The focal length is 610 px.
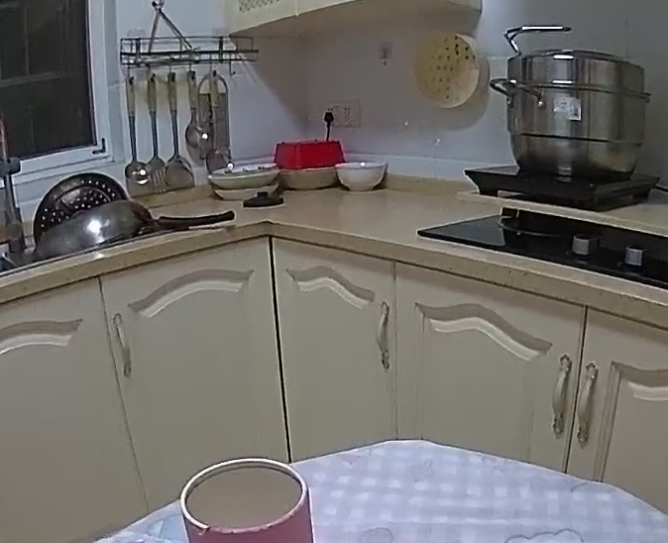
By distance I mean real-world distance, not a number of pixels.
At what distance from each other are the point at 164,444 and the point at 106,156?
3.078ft

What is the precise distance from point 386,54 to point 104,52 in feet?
2.829

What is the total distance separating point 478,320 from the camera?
3.432ft

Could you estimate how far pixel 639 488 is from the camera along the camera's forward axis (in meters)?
0.836

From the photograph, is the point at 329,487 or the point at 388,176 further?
the point at 388,176

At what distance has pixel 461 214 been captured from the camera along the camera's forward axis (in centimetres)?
142.5

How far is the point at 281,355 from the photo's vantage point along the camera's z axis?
154.4cm

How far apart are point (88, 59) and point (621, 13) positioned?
1493mm

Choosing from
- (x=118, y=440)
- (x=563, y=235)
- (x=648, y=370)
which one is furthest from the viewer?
(x=118, y=440)

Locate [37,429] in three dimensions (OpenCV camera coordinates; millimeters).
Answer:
(-628, 304, 1146)

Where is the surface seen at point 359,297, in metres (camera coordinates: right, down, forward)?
(0.052, 0.054, 1.275)

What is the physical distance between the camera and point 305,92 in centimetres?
215.7

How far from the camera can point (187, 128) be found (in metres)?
1.891

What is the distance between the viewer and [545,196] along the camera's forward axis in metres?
1.061

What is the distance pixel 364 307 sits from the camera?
1.269m

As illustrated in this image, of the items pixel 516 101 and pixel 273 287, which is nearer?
pixel 516 101

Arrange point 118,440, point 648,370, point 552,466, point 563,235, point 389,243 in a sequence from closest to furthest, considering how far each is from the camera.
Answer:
1. point 648,370
2. point 552,466
3. point 563,235
4. point 389,243
5. point 118,440

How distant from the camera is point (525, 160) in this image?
1.164m

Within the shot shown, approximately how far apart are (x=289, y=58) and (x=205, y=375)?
3.966 ft

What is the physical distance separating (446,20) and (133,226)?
1.019 metres

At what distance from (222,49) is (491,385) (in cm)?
144.0

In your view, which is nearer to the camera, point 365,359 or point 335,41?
point 365,359

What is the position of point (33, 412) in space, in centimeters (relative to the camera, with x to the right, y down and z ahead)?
(-62.8, 26.6, 113.7)
